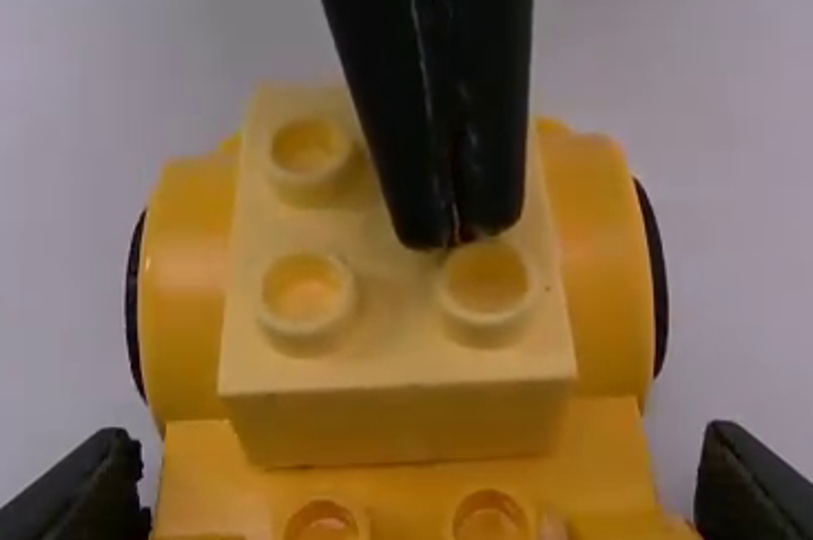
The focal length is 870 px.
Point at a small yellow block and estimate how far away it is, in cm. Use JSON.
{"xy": [373, 350], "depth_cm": 7.8}
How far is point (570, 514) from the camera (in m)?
0.08
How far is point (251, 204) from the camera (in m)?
0.09
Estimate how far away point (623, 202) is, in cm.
9.6
